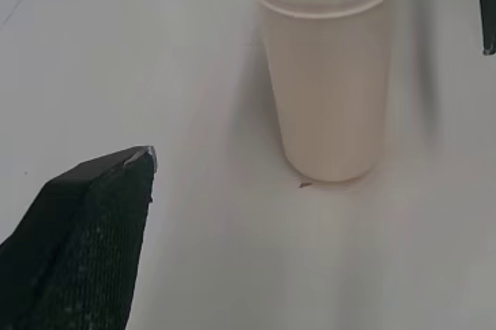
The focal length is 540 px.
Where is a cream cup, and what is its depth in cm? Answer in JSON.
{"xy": [323, 63], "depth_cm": 21.4}
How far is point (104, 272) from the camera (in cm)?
7.5
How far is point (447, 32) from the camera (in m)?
0.327
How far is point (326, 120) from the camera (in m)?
0.237
